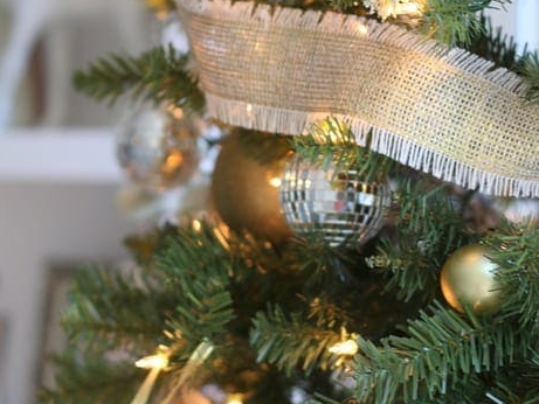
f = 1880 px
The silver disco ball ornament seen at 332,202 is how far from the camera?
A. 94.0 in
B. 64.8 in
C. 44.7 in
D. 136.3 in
C
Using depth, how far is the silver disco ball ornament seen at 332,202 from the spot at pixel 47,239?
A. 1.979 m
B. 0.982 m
B
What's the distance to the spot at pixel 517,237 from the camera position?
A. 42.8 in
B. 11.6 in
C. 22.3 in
A
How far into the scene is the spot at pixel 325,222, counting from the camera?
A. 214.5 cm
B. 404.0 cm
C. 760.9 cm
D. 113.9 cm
D
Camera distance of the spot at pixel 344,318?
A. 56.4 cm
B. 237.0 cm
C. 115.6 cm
C
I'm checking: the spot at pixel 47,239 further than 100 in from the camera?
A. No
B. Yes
A
